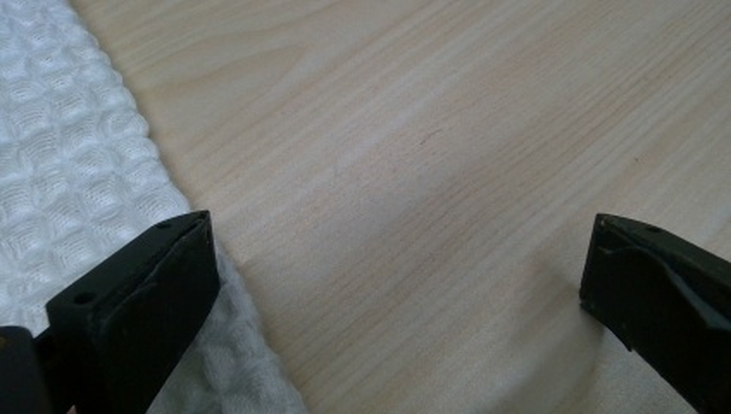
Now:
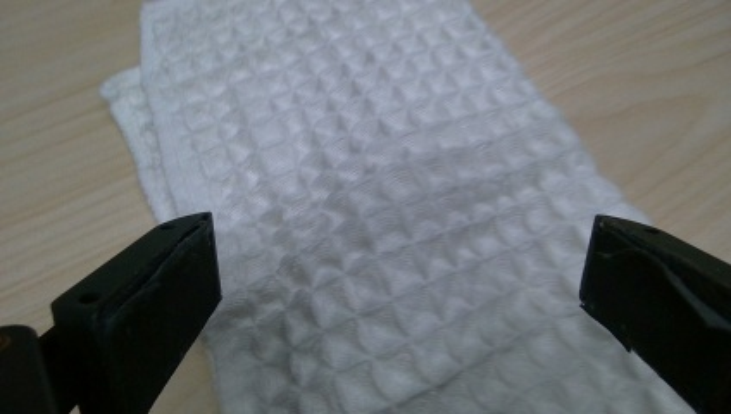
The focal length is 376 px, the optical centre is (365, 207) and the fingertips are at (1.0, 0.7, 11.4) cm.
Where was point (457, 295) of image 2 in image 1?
out of view
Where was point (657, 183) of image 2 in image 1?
[231, 138]
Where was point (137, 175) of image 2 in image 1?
out of view
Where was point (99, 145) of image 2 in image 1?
out of view
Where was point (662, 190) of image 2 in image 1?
[234, 144]
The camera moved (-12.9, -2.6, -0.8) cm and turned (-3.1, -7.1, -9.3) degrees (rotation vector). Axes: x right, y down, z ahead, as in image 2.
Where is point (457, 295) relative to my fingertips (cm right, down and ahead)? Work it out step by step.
Match in image 1: out of view, so can't triangulate
Depth by eye ≈ 12.1 cm
Right of the camera = (x - centre x) × depth / focal length = (457 - 365) × 12.1 / 376 = 3.0 cm
Down from the camera = (y - centre y) × depth / focal length = (295 - 207) × 12.1 / 376 = 2.8 cm
Offset = (right, down, depth) - fingertips = (3.0, 2.8, 12.1) - (1.0, 0.7, 11.4) = (2.0, 2.1, 0.7) cm
Would closing now pinch that exact spot? no
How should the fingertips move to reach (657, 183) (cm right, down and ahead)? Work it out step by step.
Match in image 1: (231, 138)
Lens distortion: small
With the camera's turn undone = (231, 138) rotated by (3.1, 7.1, 9.3) degrees = (294, 103)
Shift in x = 294 - 657 = -363 px
Pixels from centre = 294 - 365 = -71 px
Depth = (focal length × move right - pixels from centre × move ahead) / shift = (376 × (-12.9) - (-71) × (-0.8)) / (-363) = (-4850.4 - 56.8) / (-363) = -4907.2 / (-363) = 13.5 cm
Right of the camera = (x - centre x) × depth / focal length = (657 - 365) × 13.5 / 376 = 10.5 cm
Down from the camera = (y - centre y) × depth / focal length = (183 - 207) × 13.5 / 376 = -0.9 cm
Offset = (right, down, depth) - fingertips = (10.5, -0.9, 13.5) - (1.0, 0.7, 11.4) = (9.5, -1.6, 2.1) cm
Would closing now pinch that exact spot? no
